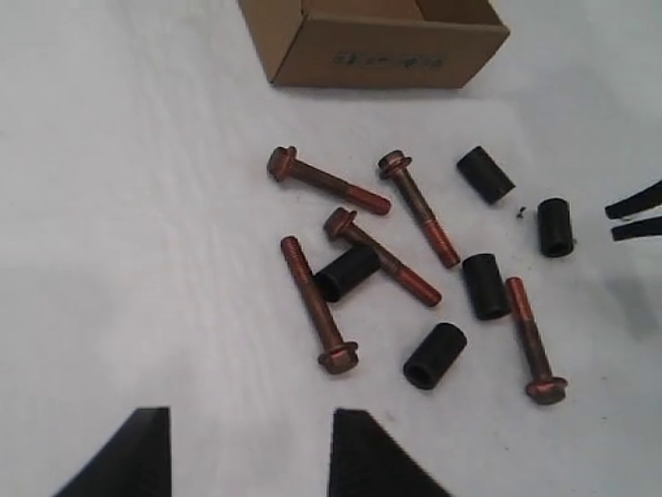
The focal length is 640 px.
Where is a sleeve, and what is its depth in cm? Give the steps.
Pixel: (554, 225)
Endpoints: (549, 200), (559, 256)
Size in pixels = sqrt((559 - 549)^2 + (256 - 200)^2) = 57 px
Real size: about 3.6 cm
Distance = focal length * real size / size in pixels = 640 * 3.6 / 57 = 40.4 cm
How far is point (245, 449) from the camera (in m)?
0.286
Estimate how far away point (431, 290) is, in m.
0.351
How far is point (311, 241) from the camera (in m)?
0.359
